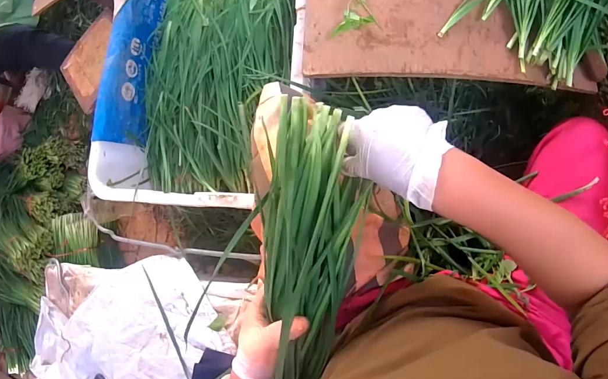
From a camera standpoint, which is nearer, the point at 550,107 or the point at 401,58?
the point at 401,58

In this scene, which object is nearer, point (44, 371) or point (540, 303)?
point (540, 303)

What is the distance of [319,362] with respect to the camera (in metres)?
0.366

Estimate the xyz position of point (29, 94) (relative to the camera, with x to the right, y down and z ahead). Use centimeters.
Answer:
(-109.3, -41.4, 110.9)

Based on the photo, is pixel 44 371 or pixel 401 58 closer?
pixel 401 58

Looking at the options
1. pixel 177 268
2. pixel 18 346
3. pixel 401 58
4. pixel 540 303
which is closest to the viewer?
pixel 540 303

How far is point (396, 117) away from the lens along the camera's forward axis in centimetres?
32.6

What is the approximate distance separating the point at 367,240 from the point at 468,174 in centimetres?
18.6

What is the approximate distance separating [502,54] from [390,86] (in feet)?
0.978

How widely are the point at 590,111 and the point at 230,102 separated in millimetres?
709

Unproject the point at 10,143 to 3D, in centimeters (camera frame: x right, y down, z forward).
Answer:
(-114.7, -20.9, 106.4)

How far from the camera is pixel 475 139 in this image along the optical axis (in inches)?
25.68

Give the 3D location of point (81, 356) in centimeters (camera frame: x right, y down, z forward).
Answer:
(-46.2, 34.8, 58.6)

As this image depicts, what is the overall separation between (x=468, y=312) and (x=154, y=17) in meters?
0.938

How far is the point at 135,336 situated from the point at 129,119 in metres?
0.494

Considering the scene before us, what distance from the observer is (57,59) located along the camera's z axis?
97.5cm

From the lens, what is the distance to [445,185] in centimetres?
28.8

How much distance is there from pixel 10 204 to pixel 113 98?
71.1 centimetres

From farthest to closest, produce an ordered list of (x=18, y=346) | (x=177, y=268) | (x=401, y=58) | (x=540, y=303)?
(x=18, y=346)
(x=177, y=268)
(x=401, y=58)
(x=540, y=303)

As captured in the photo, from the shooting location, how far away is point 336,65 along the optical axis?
0.504 metres

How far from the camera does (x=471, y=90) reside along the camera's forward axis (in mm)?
713

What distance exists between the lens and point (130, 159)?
0.761 meters

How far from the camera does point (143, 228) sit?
102.3 centimetres
